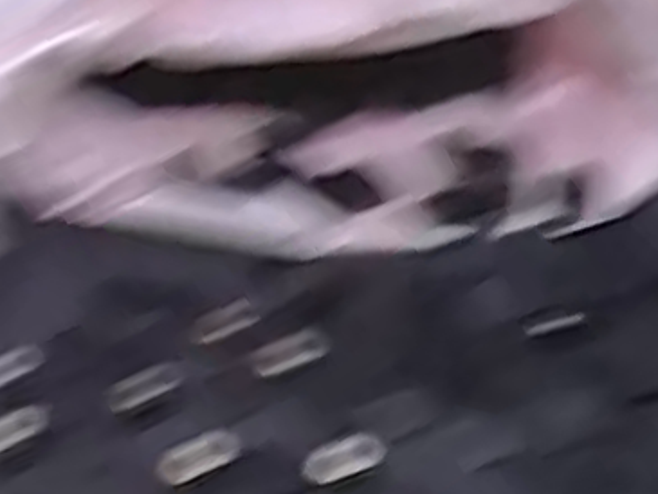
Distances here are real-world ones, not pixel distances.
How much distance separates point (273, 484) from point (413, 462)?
70 mm

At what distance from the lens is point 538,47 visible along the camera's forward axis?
80.3 cm

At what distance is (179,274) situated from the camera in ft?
2.161

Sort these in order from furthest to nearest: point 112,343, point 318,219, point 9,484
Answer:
1. point 318,219
2. point 112,343
3. point 9,484

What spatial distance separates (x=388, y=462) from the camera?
567 millimetres

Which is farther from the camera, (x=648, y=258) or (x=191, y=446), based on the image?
(x=648, y=258)

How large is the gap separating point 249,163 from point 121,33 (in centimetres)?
16.1

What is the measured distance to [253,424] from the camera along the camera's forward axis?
58.5 centimetres

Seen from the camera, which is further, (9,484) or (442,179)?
(442,179)

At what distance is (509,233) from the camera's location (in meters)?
0.702

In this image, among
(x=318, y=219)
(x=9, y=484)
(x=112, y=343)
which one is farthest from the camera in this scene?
(x=318, y=219)

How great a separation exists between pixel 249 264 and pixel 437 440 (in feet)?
0.512

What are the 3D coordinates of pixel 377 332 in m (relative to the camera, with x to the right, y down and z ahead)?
(0.026, 0.046, 0.624)

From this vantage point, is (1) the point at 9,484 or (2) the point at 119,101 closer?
(1) the point at 9,484

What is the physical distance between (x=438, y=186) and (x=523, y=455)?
0.690ft

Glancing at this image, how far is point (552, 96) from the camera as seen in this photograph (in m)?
0.796

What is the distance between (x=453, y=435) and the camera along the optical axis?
1.926ft

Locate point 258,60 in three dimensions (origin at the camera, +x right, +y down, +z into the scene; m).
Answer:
(-0.038, -0.101, 0.626)

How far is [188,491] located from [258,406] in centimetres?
6.2

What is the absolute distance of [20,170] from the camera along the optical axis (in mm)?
627

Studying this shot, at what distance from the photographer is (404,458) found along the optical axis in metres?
0.574

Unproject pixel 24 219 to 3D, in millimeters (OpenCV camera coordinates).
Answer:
(-168, -16, 653)

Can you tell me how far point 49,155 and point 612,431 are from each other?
1.081ft
